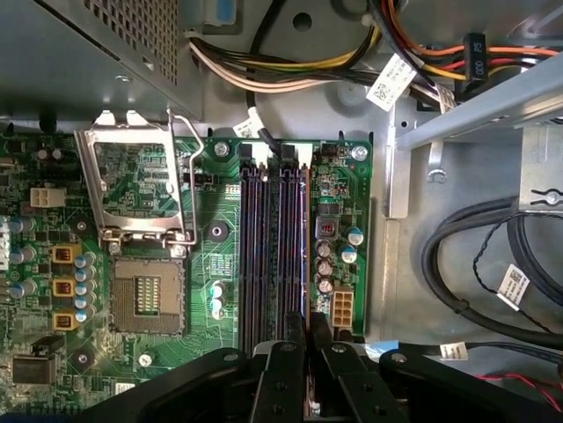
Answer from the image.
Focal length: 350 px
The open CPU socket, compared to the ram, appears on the left side in the image.
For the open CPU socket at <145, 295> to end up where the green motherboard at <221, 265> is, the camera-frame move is 1.7 inches to the right, 0.7 inches up and 0.1 inches back.
